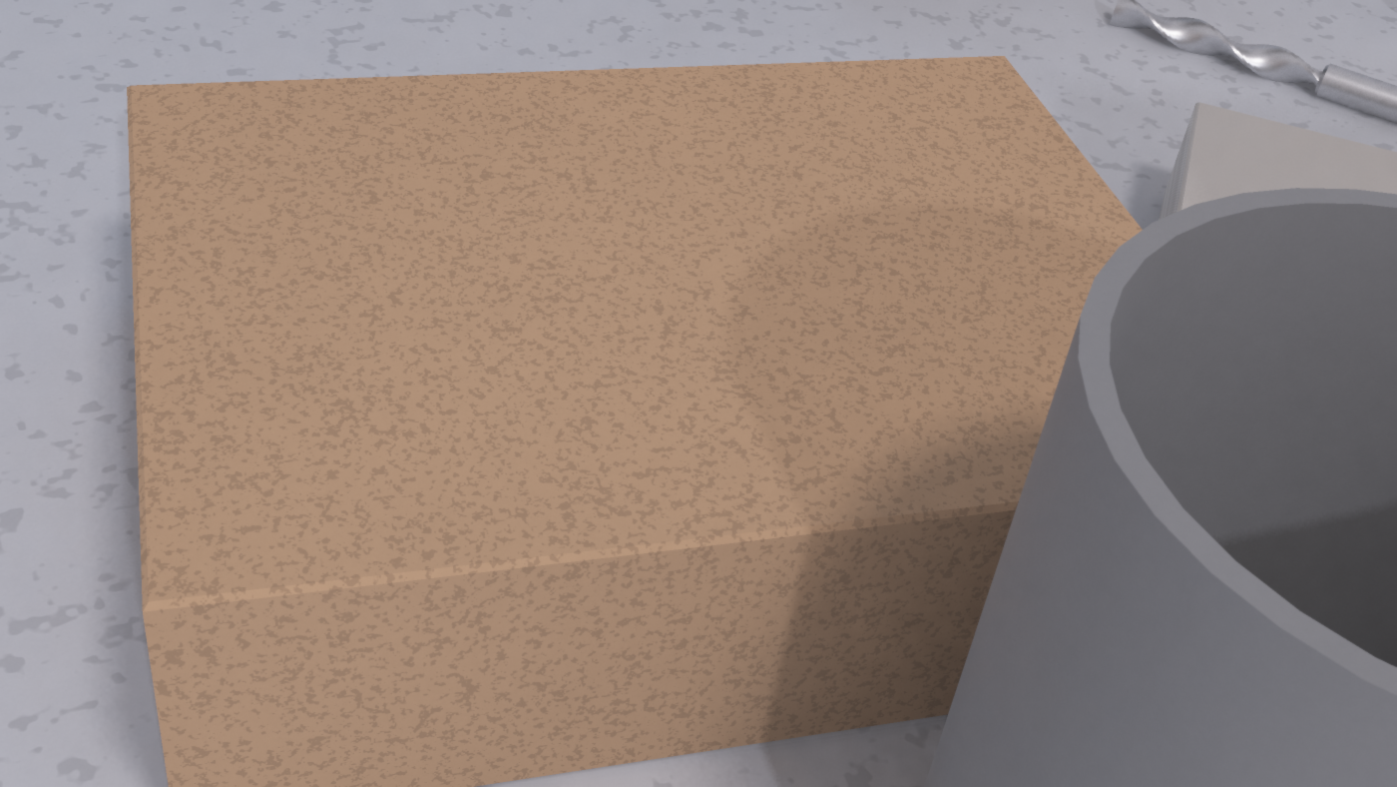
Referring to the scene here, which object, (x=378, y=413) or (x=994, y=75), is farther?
(x=994, y=75)

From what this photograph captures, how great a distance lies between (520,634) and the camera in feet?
0.71

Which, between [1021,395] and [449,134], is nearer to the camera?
[1021,395]

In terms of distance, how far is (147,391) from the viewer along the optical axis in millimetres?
226

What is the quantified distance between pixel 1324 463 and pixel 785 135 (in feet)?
0.40

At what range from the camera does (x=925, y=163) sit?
294mm

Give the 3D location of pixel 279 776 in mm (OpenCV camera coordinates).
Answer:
(-57, 52, 224)

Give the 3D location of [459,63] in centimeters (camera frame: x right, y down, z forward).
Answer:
(-5.7, -7.8, 39.3)

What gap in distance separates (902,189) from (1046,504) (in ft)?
0.43

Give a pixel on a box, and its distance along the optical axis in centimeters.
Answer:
(585, 405), 23.4 centimeters

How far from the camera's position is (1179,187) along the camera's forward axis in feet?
1.12

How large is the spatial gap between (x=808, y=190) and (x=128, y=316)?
0.424 feet

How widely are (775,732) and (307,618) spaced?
3.03 inches

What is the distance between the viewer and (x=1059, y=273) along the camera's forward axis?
0.894 ft

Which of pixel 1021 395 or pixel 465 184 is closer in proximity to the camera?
pixel 1021 395

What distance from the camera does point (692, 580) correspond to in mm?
220

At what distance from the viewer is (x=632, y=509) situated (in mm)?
219

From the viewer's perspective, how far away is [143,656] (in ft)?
0.82
